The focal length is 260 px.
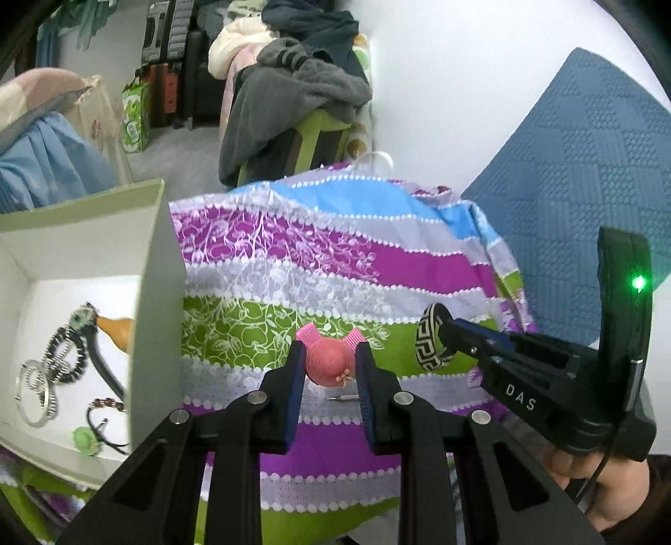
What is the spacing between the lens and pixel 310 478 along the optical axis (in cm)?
15.4

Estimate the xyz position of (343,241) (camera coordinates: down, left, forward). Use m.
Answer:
(-0.048, -0.016, 0.310)

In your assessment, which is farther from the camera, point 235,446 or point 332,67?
point 332,67

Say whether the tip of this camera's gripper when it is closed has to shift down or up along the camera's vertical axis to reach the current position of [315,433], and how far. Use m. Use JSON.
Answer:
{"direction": "down", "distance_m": 0.086}

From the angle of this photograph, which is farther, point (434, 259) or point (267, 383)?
point (434, 259)

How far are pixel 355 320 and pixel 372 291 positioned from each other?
0.151 ft

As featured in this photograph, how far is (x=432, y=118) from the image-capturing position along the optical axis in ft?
1.738

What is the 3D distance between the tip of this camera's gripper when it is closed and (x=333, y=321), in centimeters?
12.0

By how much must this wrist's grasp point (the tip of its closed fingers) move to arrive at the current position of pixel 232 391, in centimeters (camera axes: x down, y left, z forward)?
(5.1, 7.5, 4.7)

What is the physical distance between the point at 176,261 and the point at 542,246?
1.540 ft

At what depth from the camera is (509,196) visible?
1.129 feet

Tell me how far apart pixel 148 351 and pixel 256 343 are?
0.106 m

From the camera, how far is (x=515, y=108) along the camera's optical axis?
12.17 inches

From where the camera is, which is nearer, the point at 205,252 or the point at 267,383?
the point at 267,383

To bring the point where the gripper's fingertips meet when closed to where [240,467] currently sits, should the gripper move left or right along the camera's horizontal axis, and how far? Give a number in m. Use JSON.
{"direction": "left", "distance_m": 0.021}

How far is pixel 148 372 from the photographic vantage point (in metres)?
0.099

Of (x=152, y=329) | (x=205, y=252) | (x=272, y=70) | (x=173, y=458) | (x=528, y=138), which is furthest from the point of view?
(x=272, y=70)

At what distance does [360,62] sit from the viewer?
0.684 meters

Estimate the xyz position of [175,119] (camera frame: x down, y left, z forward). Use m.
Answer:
(-0.963, 0.924, 1.109)

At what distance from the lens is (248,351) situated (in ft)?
0.653

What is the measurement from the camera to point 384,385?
3.30 inches

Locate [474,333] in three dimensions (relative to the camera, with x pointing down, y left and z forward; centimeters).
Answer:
(3.6, -9.9, 15.6)

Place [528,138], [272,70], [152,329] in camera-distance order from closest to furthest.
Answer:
[152,329] < [528,138] < [272,70]

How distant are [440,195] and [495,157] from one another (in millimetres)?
138

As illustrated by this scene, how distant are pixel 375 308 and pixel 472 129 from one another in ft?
1.529

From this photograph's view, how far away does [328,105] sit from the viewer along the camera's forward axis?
537 millimetres

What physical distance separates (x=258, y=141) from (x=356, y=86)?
0.297m
